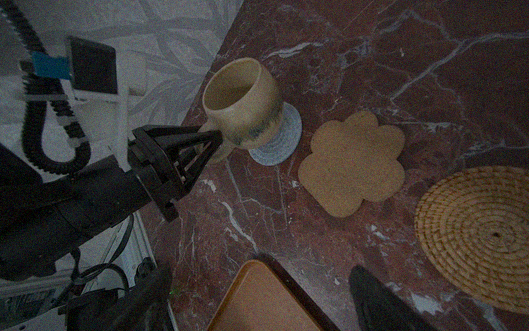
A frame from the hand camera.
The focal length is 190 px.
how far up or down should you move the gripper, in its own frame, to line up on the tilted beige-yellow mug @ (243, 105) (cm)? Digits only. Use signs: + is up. +5.2
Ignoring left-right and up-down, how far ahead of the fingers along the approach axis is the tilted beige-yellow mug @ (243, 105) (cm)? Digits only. 14.7
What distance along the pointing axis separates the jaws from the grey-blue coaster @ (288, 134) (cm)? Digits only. 22.0
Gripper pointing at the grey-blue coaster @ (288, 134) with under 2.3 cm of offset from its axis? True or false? False.
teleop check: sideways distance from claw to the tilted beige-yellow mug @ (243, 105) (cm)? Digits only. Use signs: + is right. -1.3
